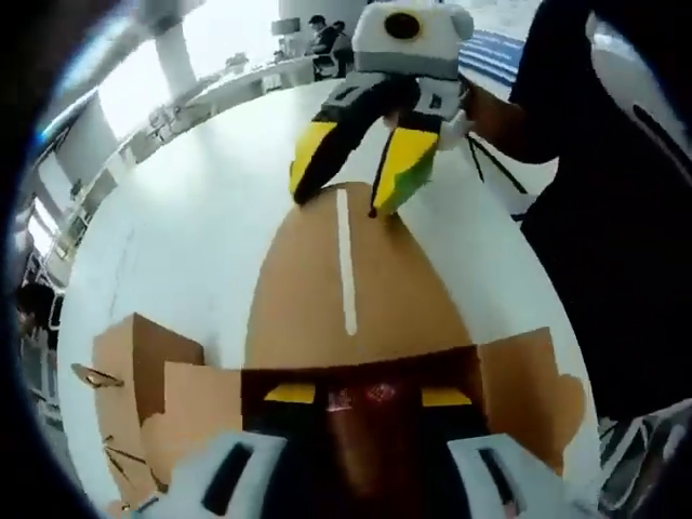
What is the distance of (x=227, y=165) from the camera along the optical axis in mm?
302

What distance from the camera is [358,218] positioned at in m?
0.10

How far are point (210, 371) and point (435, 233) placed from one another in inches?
8.32

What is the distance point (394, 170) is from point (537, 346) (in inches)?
3.99

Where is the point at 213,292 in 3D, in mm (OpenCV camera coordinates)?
(-150, 13, 193)

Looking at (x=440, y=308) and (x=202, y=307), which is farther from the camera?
(x=202, y=307)

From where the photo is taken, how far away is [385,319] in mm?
84

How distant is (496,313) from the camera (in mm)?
172

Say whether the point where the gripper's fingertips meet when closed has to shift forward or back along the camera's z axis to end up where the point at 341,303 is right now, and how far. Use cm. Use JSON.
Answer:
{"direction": "back", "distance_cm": 3.9}

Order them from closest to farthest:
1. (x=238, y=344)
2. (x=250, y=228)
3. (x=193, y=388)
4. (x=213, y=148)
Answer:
(x=193, y=388) → (x=238, y=344) → (x=250, y=228) → (x=213, y=148)

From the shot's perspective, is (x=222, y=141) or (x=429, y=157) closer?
(x=429, y=157)

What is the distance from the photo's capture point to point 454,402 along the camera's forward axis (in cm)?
8.0

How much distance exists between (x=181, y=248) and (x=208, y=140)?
369 mm

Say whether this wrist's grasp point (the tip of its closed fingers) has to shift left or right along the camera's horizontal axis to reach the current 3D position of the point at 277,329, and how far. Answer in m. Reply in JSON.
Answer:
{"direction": "left", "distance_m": 0.031}

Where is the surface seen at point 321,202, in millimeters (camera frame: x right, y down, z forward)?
(-20, -37, 105)

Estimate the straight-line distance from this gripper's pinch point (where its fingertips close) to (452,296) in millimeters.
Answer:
103

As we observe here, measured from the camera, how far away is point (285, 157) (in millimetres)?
291

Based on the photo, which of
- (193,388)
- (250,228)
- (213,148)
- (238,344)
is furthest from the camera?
(213,148)

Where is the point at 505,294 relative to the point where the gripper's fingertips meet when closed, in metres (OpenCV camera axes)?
(0.132, -0.036, 0.055)

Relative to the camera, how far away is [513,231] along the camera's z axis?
212 mm

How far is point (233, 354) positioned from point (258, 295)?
111mm

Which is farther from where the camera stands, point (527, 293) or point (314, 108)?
point (314, 108)

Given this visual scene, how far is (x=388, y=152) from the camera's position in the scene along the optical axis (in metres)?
0.09

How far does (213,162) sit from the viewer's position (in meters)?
0.32

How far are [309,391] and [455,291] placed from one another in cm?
14.4

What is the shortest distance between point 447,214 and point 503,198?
0.770 feet

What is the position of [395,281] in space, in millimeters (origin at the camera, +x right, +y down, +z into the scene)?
(12, 1, 89)
